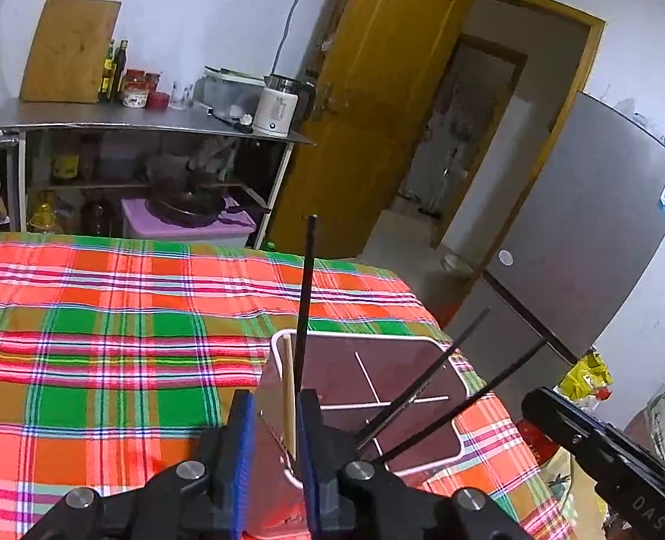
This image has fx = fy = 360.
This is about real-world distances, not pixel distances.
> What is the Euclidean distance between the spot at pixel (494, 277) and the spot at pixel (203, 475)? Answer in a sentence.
The distance separating the spot at pixel (494, 277) and the spot at pixel (203, 475) is roughly 131.2 cm.
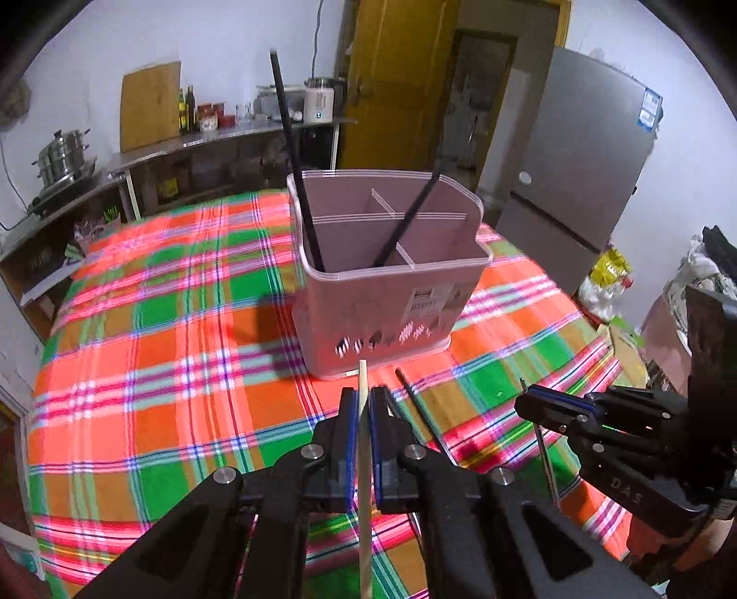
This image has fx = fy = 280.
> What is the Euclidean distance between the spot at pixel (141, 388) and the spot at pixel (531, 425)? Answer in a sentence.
The distance separating the spot at pixel (141, 388) and the spot at pixel (531, 425) is roughly 36.4 cm.
